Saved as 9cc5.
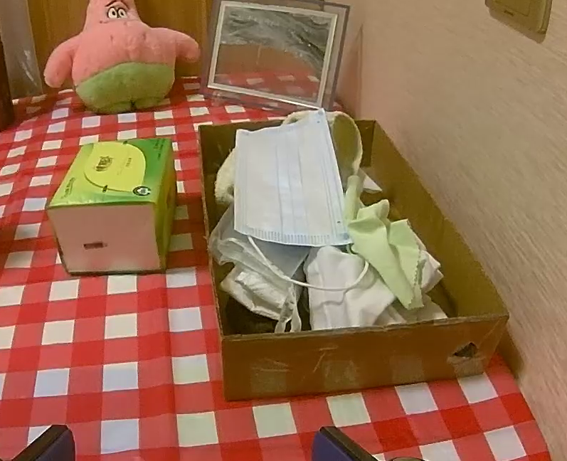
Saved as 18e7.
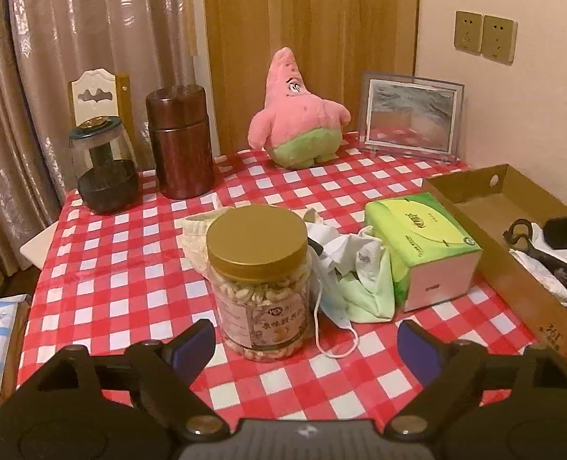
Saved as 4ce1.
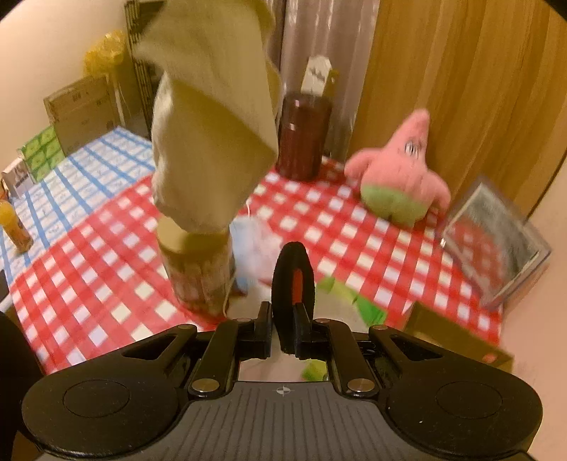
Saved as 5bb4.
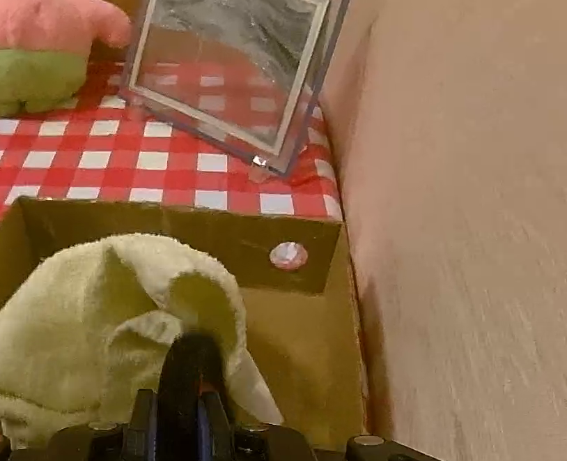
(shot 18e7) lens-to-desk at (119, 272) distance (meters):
0.481
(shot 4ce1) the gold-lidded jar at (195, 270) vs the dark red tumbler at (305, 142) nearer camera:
gold-lidded jar
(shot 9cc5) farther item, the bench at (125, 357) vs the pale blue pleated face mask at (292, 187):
pale blue pleated face mask
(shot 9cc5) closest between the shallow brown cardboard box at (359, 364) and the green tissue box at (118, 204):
shallow brown cardboard box
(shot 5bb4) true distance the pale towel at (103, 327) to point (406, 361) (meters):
0.165
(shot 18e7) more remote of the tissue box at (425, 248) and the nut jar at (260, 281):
tissue box
